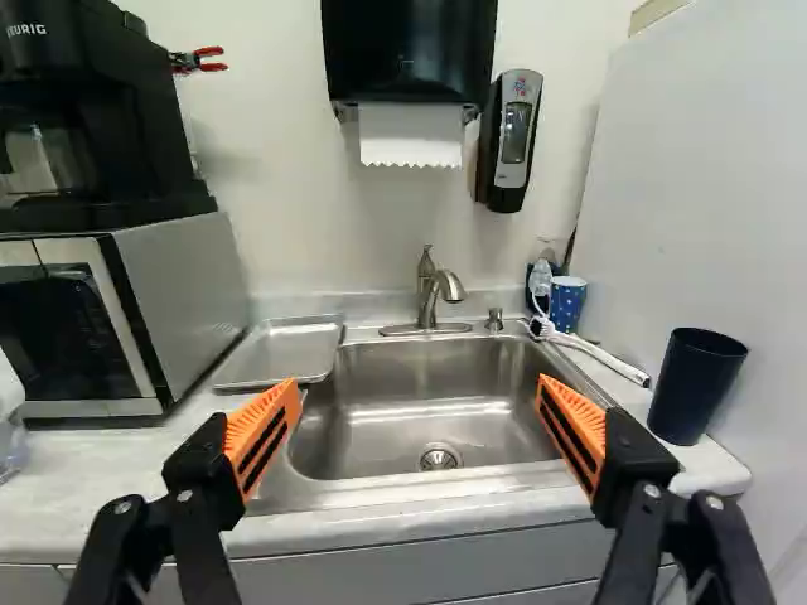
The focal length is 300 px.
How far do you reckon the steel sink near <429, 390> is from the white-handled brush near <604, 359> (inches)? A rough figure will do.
17 in.
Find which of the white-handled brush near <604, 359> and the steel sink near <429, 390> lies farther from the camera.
The steel sink.
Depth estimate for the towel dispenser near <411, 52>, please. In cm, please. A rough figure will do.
50 cm.
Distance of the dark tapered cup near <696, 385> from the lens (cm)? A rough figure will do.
42 cm.
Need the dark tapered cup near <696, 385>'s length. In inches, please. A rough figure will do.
7 in.
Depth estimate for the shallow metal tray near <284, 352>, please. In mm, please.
725 mm.
